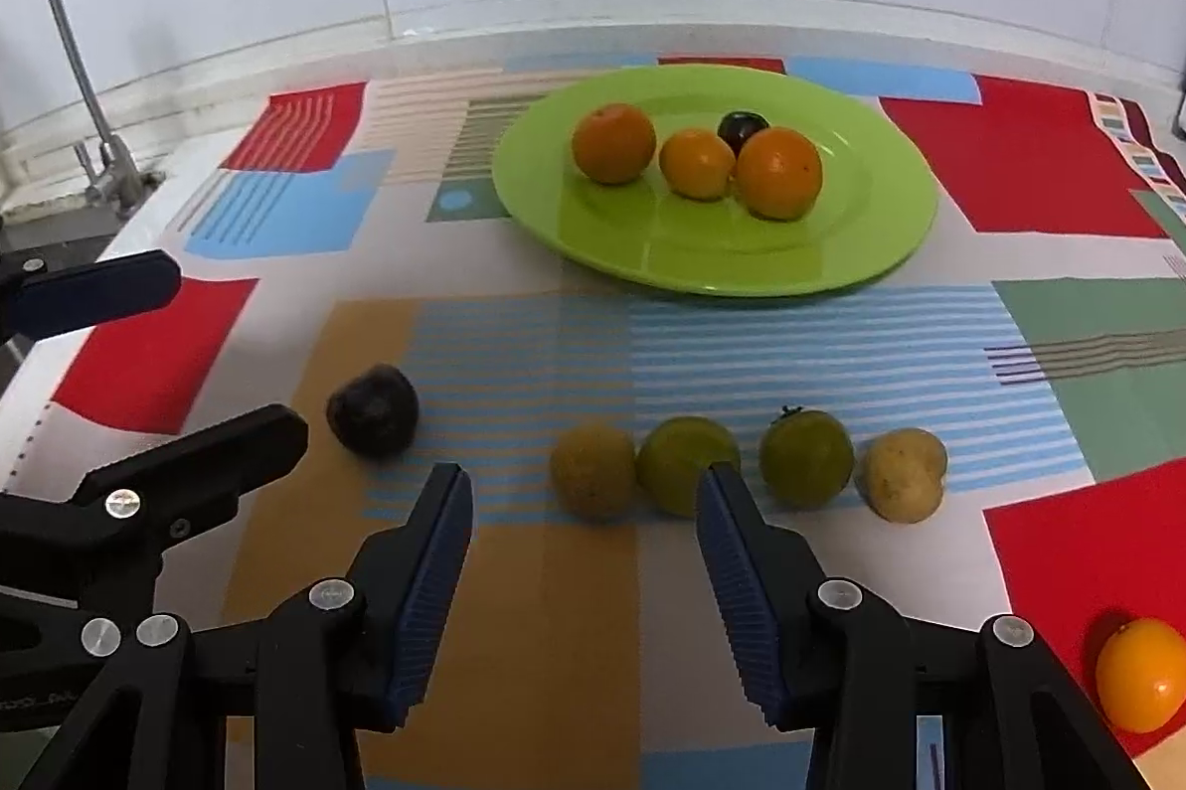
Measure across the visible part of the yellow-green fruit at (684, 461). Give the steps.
Physical size: about 2.8 cm
Edge pixels: (650, 497), (720, 424)
Size in the image = sqrt((720 - 650)^2 + (497 - 424)^2) = 101 px
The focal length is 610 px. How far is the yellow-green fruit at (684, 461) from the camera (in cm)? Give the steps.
Distance = focal length * physical size / size in the image = 610 * 2.8 / 101 = 16.9 cm
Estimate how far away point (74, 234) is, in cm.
37.3
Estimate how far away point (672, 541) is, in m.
0.166
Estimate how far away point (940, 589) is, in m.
0.143
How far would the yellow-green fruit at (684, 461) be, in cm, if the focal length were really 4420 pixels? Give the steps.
Distance = focal length * physical size / size in the image = 4420 * 2.8 / 101 = 122.5 cm
